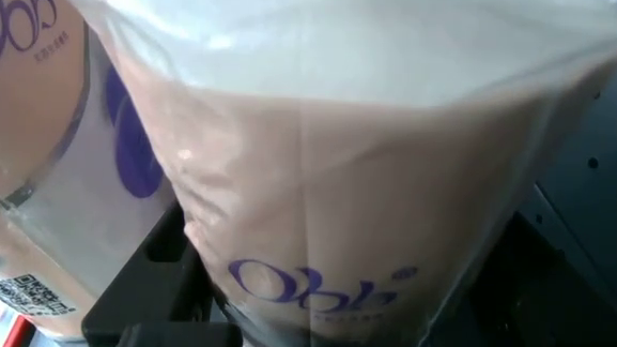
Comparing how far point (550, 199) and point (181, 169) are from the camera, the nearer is point (181, 169).
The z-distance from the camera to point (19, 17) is 101 millimetres.
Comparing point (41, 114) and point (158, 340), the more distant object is point (41, 114).
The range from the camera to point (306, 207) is 54 millimetres.
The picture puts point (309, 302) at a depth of 70 millimetres.
